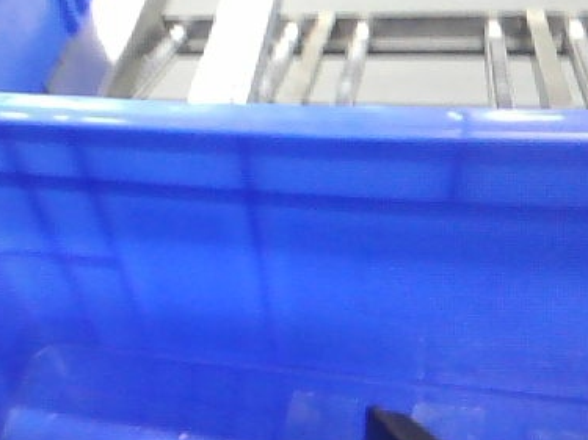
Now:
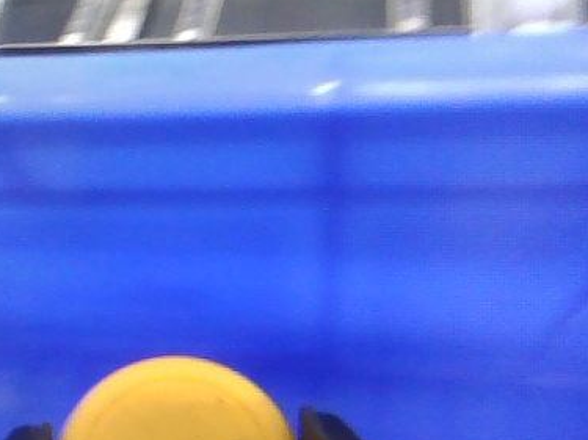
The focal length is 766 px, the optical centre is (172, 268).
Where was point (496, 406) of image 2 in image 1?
out of view
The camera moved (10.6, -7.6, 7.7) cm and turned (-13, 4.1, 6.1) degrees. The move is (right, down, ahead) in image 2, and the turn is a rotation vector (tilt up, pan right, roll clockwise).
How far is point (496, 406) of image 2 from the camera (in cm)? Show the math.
In image 1: out of view, so can't triangulate
Depth by eye: about 24.7 cm
